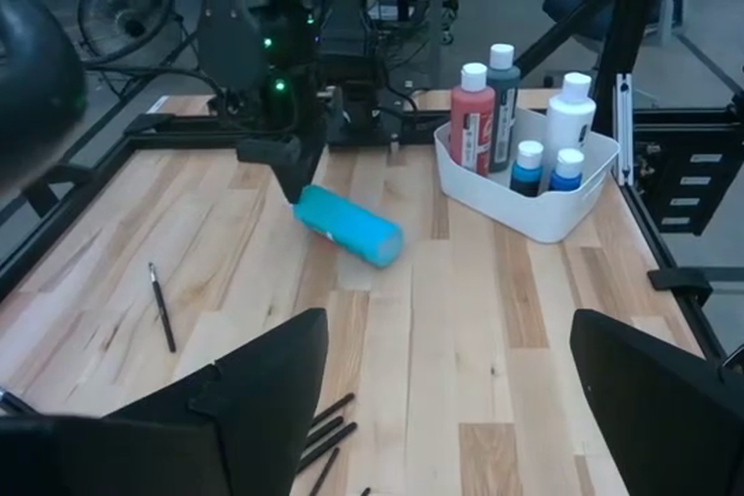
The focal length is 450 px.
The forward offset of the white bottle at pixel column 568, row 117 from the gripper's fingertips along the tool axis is 15.5 in.
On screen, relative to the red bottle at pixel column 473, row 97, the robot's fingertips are lower.
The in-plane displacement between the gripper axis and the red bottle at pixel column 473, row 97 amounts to 1.9 in to the right and 1.9 in up.
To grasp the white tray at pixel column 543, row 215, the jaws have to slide right.
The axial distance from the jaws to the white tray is 15.2 in.
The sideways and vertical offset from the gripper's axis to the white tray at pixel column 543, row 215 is 5.0 in to the right and 3.0 in down.
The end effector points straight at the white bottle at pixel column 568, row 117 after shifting 5.7 in to the right and 1.1 in up.
